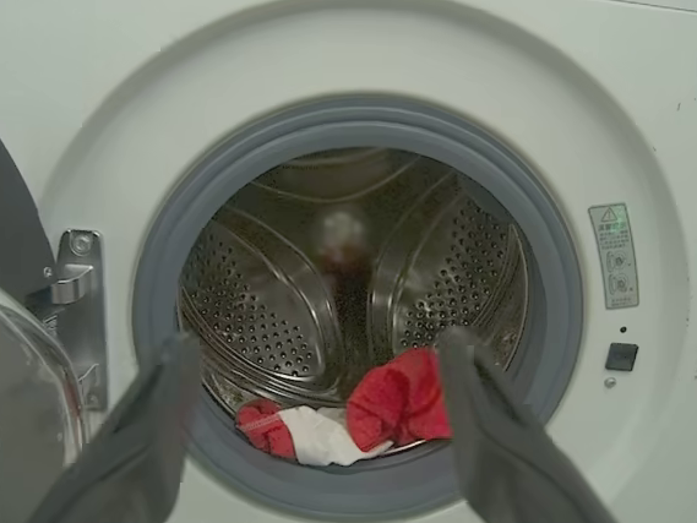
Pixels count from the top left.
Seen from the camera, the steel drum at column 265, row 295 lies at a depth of 83.2 cm.
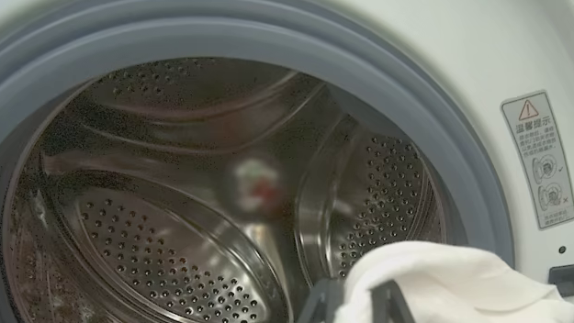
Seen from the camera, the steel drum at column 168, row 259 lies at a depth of 64.2 cm.
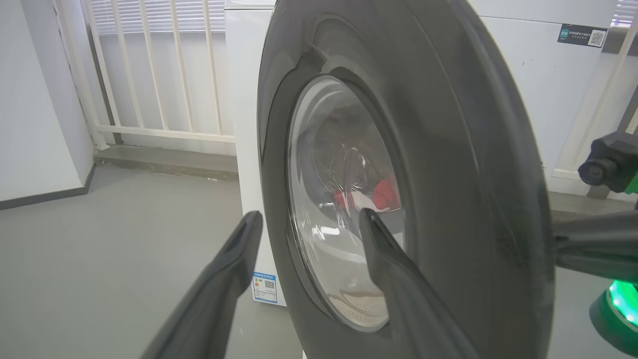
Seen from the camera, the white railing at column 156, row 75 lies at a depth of 139.4 cm.
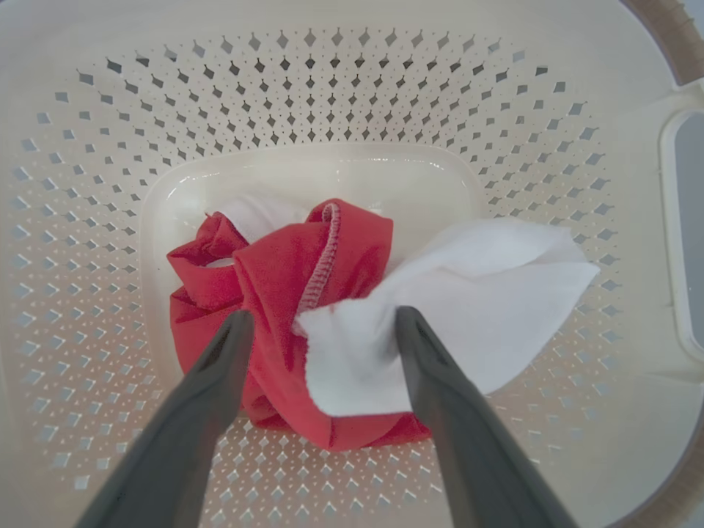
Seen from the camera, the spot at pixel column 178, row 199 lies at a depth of 23.8 cm.
